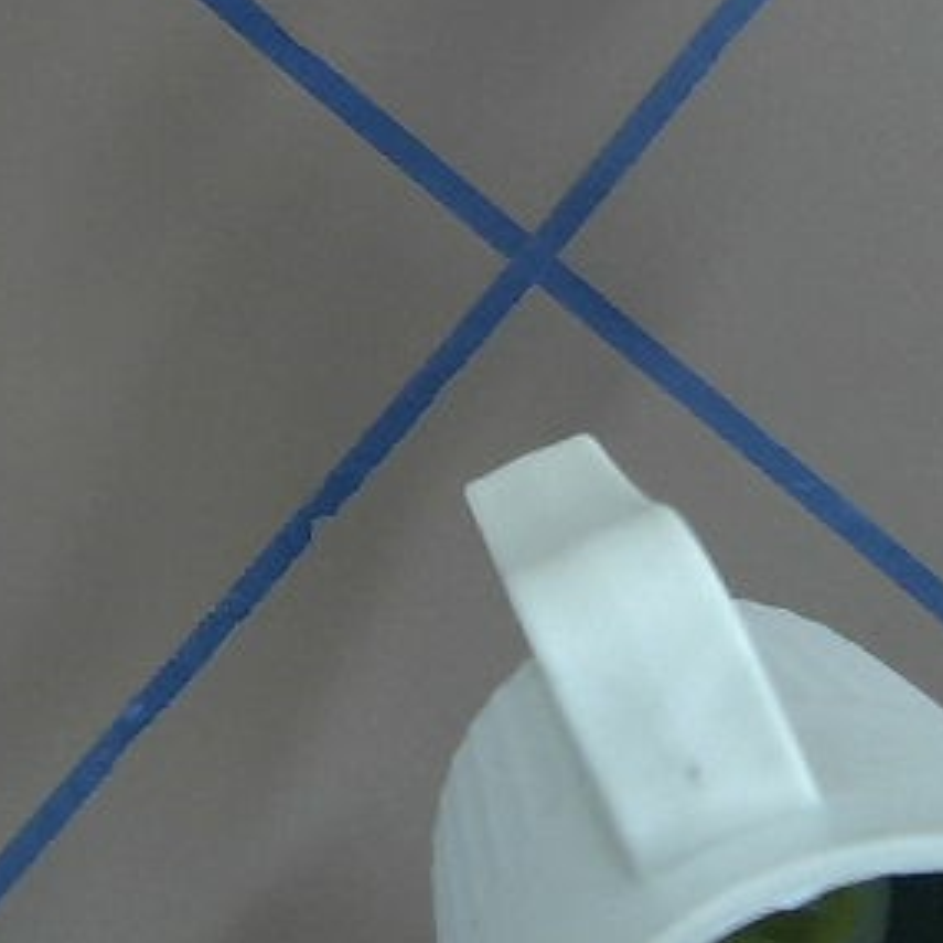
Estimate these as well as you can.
I'd like to know the width of the handle at [630, 620]. A rough figure will do.
=> 0.02 m.
